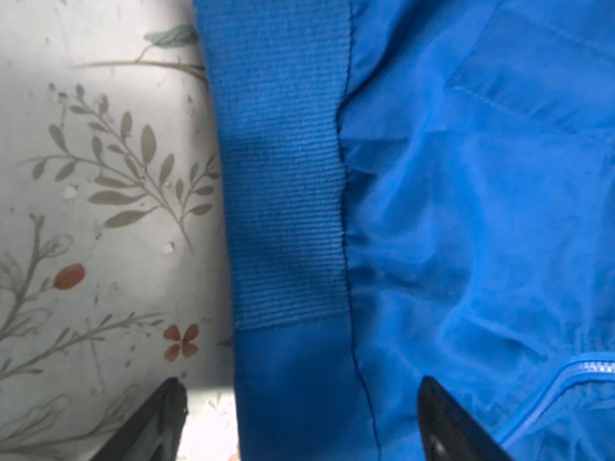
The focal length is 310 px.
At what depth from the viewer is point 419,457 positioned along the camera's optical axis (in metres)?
0.105

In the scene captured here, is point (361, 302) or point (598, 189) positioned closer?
point (361, 302)

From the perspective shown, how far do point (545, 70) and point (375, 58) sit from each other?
0.055 meters

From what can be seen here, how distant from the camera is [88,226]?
0.296ft

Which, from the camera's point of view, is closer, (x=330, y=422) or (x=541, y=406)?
(x=330, y=422)

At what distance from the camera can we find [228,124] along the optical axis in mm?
93

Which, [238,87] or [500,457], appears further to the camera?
[238,87]

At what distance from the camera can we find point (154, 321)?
3.98 inches

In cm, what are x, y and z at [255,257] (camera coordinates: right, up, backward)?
(-1.7, -0.8, -9.8)

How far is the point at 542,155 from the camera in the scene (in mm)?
116

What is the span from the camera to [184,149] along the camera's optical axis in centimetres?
10.5

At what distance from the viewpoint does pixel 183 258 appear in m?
0.105

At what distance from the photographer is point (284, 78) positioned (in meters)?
0.089

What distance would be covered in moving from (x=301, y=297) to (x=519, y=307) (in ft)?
0.317

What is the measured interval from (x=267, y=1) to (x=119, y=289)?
0.090 meters

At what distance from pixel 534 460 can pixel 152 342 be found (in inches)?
7.61

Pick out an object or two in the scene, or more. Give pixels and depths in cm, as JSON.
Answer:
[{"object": "ribbed hem", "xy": [282, 155], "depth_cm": 9.4}]

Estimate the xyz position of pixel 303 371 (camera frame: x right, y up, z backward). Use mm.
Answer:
(-1, -40, -98)
